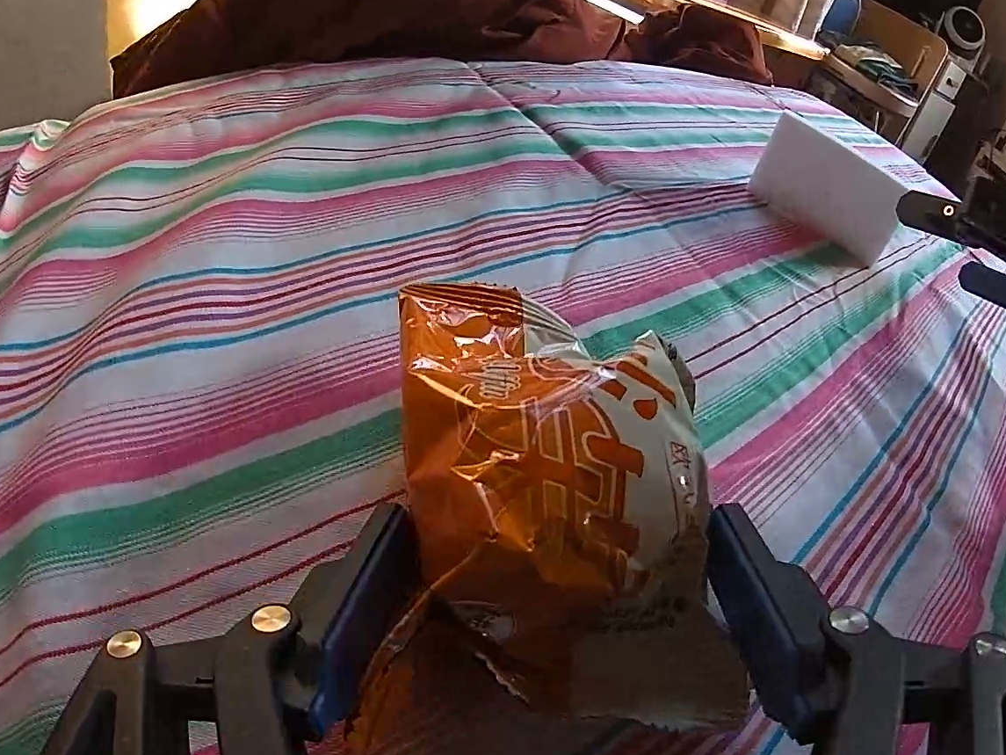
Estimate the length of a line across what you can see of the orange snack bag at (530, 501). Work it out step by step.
Physical size ≈ 5.6 cm
Endpoints: (408, 493), (707, 515)
Size in pixels = sqrt((707 - 408)^2 + (515 - 493)^2) = 300 px
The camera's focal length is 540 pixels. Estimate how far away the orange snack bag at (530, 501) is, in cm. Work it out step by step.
Depth = focal length * physical size / size in pixels = 540 * 5.6 / 300 = 10.1 cm
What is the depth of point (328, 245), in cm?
18.7
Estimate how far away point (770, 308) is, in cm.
22.7
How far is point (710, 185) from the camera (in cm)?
30.1
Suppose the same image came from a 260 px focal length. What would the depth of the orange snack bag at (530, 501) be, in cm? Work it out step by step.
Depth = focal length * physical size / size in pixels = 260 * 5.6 / 300 = 4.9 cm
